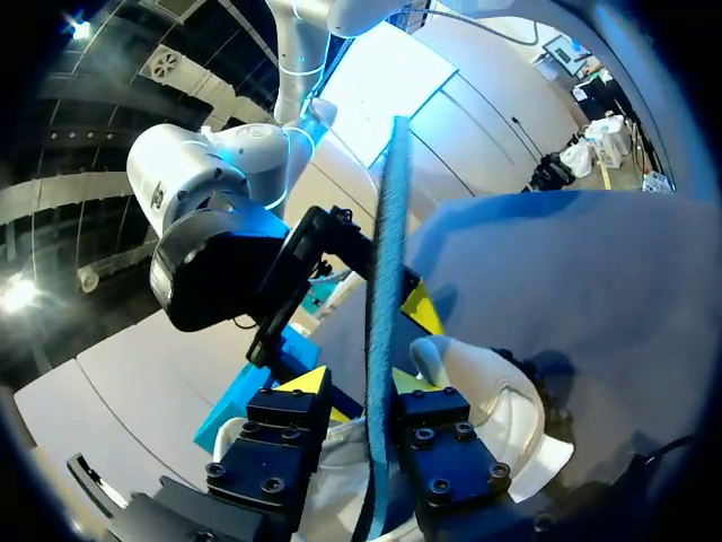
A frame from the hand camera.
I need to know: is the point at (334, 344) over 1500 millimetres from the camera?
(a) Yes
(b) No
b
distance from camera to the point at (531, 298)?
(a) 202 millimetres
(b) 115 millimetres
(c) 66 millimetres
a
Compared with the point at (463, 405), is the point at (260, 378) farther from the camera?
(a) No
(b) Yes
b
